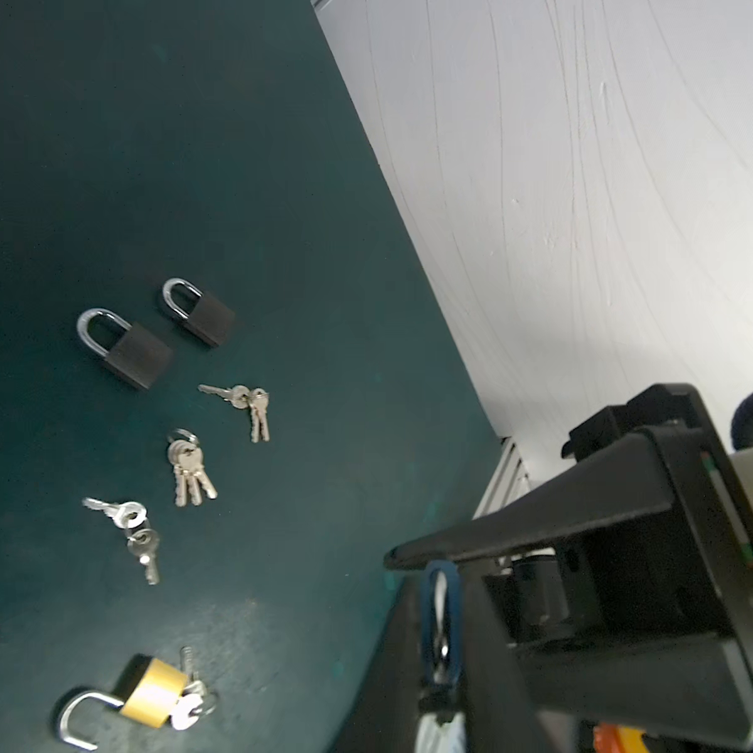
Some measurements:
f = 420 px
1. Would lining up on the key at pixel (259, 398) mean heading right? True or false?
False.
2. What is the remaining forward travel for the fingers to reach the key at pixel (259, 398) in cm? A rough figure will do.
About 23 centimeters.
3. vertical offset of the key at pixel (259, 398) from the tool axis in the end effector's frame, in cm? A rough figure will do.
9 centimeters down.
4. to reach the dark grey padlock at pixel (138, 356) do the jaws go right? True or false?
False.
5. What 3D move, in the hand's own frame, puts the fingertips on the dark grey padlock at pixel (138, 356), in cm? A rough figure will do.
19 centimeters to the left, 3 centimeters down, 18 centimeters forward.
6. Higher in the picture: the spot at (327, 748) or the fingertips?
The fingertips.
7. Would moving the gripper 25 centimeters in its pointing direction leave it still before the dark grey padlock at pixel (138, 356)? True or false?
False.
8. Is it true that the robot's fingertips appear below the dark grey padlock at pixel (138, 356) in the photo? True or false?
True.
